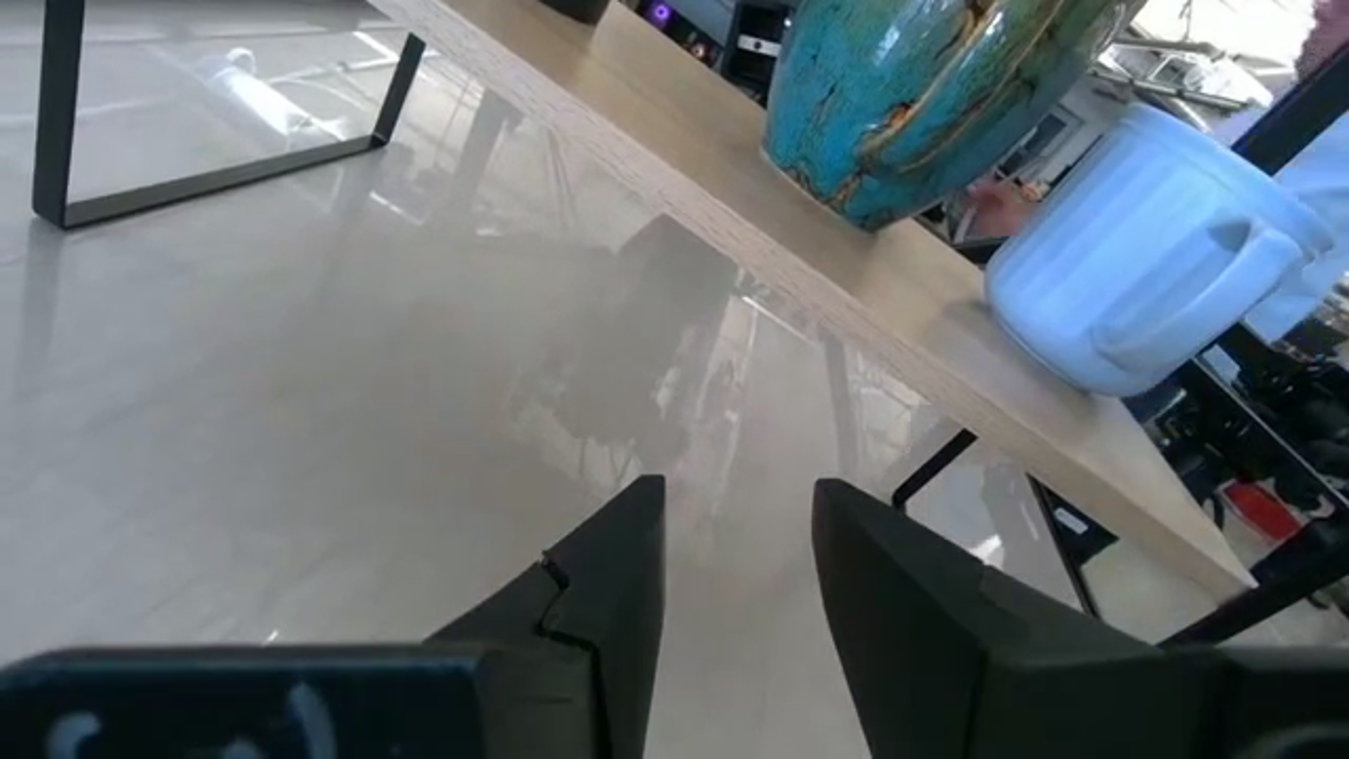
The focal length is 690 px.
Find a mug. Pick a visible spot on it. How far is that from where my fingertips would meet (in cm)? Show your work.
Where the fingertips would meet: pixel (743, 505), depth ≈ 11.0 cm
Mug: pixel (1168, 235), depth ≈ 24.7 cm
Forward = object depth - fingertip depth = 24.7 - 11.0 = 13.7 cm
Right of the fingertips ≈ 16.8 cm
Down from the fingertips ≈ -7.4 cm
Straight-line distance = √(forward² + right² + down²) = √(13.7² + 16.8² + (-7.4)²) = 22.9 cm
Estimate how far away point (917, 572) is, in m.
0.072
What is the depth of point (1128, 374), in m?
0.279
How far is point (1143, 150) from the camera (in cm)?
25.2
